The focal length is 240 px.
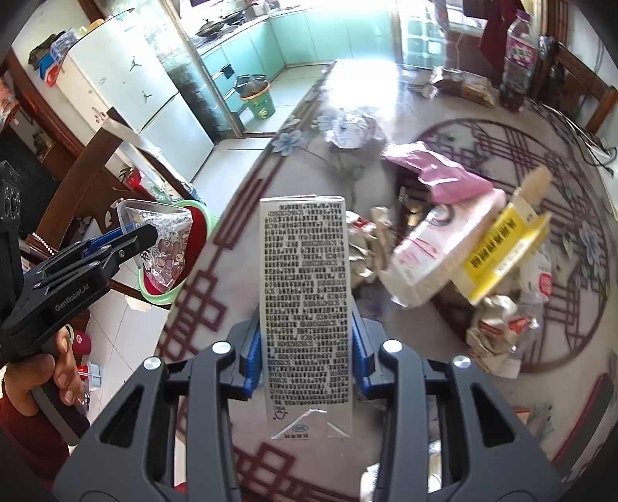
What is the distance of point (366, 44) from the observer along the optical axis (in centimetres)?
175.7

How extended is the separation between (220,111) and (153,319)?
5.187 feet

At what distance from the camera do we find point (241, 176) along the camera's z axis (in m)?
1.528

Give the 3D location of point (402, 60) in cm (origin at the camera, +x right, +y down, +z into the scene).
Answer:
(44.2, -84.6, 80.1)

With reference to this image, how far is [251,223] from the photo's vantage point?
1.081 ft

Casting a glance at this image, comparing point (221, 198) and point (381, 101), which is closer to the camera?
point (381, 101)

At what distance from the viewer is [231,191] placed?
1.483 m

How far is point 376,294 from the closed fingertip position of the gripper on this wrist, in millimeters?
137

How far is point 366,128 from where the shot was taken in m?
0.306

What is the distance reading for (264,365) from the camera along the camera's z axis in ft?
0.286

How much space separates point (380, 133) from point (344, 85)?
21.7 cm

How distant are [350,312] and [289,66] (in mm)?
3096

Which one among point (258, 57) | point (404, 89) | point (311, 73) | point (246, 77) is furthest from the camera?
point (311, 73)

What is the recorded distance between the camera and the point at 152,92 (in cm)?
108.1

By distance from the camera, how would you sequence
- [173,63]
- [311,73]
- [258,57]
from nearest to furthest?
[173,63] < [258,57] < [311,73]

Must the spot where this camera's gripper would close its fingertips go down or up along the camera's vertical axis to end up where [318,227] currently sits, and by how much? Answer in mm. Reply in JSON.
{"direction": "up", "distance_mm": 42}

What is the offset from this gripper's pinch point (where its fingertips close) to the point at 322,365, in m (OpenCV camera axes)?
(0.005, 0.013, -0.043)

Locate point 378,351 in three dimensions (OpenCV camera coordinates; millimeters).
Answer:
(26, 40, 77)

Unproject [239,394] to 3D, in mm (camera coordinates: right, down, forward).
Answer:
(-22, 49, 63)

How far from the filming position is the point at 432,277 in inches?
6.93

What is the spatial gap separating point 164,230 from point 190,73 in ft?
5.911

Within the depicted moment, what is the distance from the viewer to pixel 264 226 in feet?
0.320

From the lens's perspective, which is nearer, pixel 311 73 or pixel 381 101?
pixel 381 101

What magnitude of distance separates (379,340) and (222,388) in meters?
0.060

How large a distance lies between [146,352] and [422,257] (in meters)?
1.584

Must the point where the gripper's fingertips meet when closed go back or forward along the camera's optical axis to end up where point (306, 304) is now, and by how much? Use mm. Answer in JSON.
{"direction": "back", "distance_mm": 37}

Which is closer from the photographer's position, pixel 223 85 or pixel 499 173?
pixel 499 173
